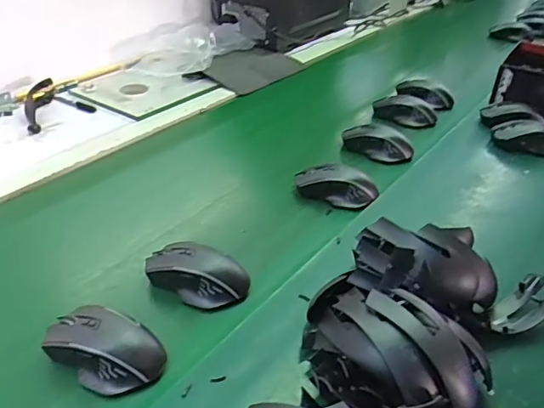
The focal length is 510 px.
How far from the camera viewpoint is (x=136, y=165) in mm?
777

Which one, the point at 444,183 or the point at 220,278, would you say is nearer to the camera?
the point at 220,278

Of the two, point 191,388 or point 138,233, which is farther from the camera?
point 138,233

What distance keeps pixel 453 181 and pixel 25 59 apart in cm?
81.9

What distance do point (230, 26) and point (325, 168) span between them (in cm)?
66.5

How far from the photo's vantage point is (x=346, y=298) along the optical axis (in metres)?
0.469

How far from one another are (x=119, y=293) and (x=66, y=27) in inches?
26.54

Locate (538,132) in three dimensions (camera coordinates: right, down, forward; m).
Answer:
(0.435, -0.117, 0.837)

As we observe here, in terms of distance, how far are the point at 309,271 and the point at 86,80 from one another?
707 millimetres

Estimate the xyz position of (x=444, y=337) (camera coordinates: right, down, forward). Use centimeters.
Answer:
(13.9, 10.7, 41.1)

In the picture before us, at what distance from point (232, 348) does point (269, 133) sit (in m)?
0.482

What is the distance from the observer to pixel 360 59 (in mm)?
1428

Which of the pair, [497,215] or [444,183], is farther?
[444,183]

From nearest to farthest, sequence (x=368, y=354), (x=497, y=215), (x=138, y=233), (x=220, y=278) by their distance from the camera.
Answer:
(x=368, y=354)
(x=220, y=278)
(x=138, y=233)
(x=497, y=215)

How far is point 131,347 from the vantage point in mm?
461

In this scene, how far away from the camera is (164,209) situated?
2.242ft

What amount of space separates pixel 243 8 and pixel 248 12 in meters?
0.024

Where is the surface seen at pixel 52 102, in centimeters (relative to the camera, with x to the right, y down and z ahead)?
(-41.6, -19.2, 97.0)

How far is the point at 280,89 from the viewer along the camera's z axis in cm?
107.0

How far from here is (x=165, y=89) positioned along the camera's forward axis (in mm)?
1016

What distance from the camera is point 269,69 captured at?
114.5cm

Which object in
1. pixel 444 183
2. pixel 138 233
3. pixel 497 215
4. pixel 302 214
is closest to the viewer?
pixel 138 233

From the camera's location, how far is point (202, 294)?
545mm
